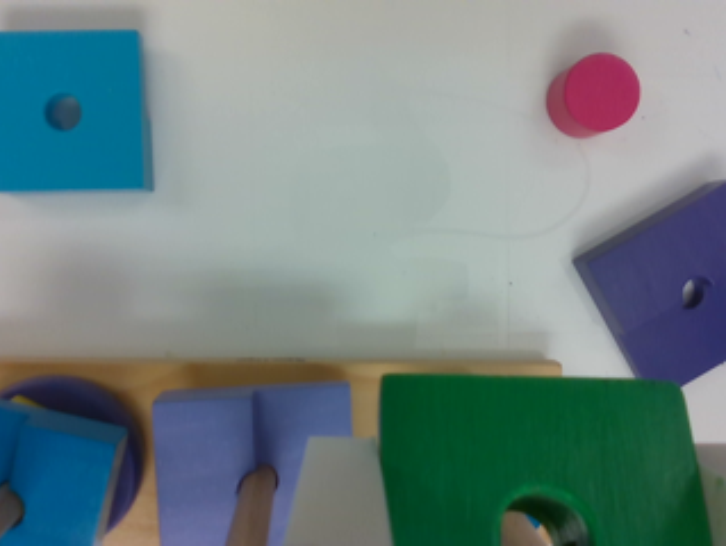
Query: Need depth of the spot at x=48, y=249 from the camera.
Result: ~0.329 metres
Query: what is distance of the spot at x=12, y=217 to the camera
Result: ~0.328 metres
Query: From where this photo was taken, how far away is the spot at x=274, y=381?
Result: ~0.320 metres
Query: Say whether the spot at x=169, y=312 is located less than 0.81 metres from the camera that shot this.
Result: Yes
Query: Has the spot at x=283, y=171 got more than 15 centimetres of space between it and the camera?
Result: Yes
